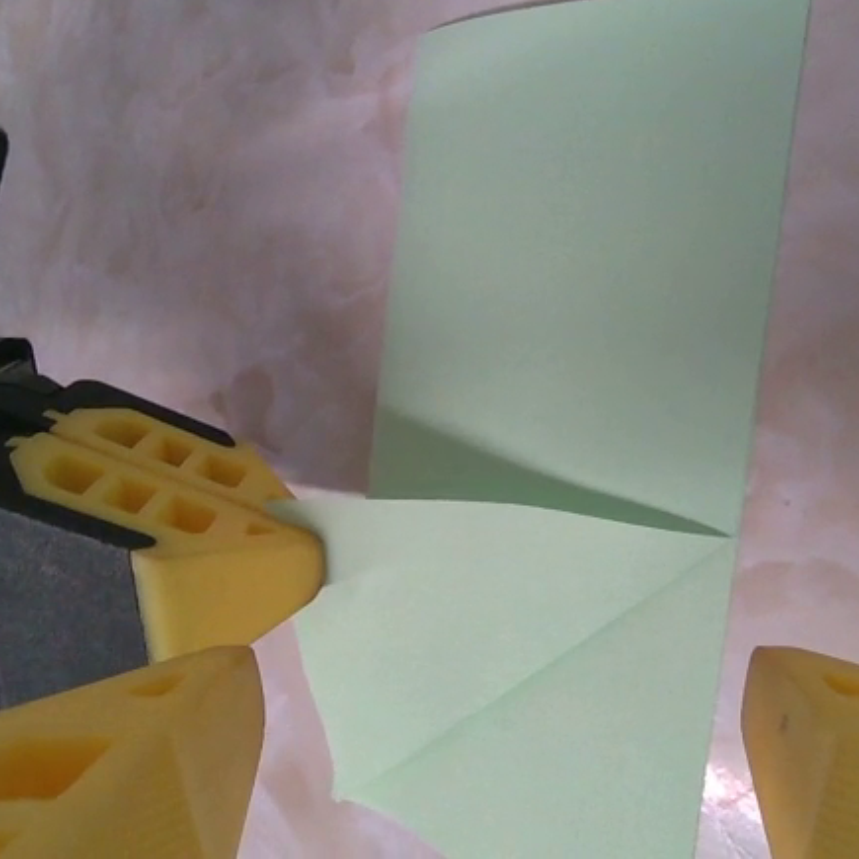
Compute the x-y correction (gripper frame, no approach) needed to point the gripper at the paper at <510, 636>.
Right: 0.1 in, down: 2.0 in
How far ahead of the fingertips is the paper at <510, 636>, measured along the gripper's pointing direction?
Approximately 2.4 in
